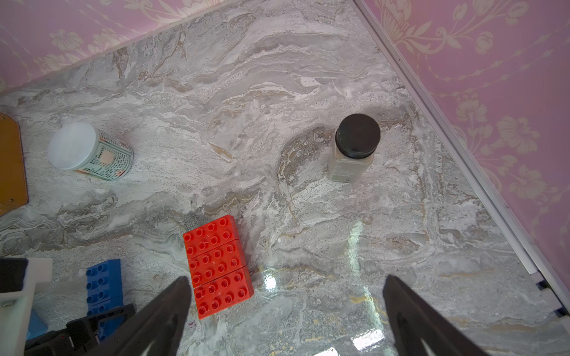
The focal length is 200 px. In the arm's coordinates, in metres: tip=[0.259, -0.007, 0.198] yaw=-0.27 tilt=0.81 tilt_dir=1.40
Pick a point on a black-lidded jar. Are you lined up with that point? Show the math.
Black-lidded jar: at (354, 144)
Where the gripper would land if lowered straight down: (300, 264)
Error right in the picture ≈ 0.060 m
Error up in the picture ≈ 0.110 m
Picture right, in the arm's axes = (cos(yaw), sin(yaw)) = (cos(-0.27), sin(-0.27)) = (0.964, -0.267)
Picture up, in the arm's axes = (-sin(yaw), cos(yaw)) = (0.267, 0.964)
Move = error right × picture right + error up × picture up = 0.060 × (0.964, -0.267) + 0.110 × (0.267, 0.964) = (0.087, 0.090) m
New position = tip + move = (0.259, -0.007) + (0.087, 0.090) = (0.346, 0.083) m
Distance to move = √(0.087² + 0.090²) = 0.125 m
Lined up (within 0.02 m)? 0.125 ≥ 0.02, so no
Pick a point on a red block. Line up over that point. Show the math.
Red block: at (217, 265)
Where the gripper would land if lowered straight down: (300, 264)
Error right in the picture ≈ -0.101 m
Error up in the picture ≈ 0.000 m
Picture right, in the arm's axes = (cos(yaw), sin(yaw)) = (cos(-0.27), sin(-0.27)) = (0.964, -0.267)
Picture up, in the arm's axes = (-sin(yaw), cos(yaw)) = (0.267, 0.964)
Move = error right × picture right + error up × picture up = -0.101 × (0.964, -0.267) + 0.000 × (0.267, 0.964) = (-0.097, 0.027) m
New position = tip + move = (0.259, -0.007) + (-0.097, 0.027) = (0.162, 0.020) m
Distance to move = √((-0.097)² + 0.027²) = 0.101 m
Lined up already (within 0.02 m)? 0.101 ≥ 0.02, so no
